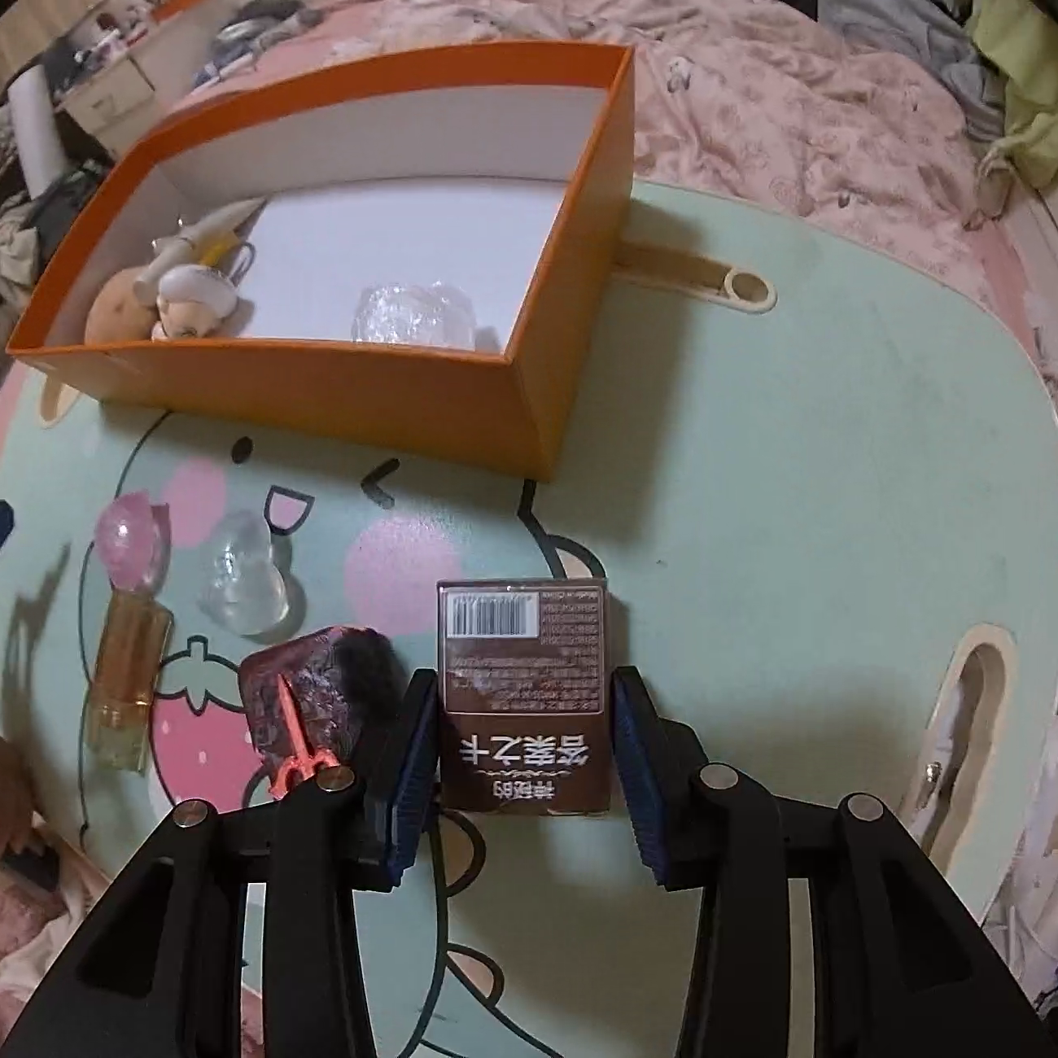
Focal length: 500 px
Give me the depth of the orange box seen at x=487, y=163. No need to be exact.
6 inches
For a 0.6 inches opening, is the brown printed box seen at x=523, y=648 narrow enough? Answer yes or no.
no
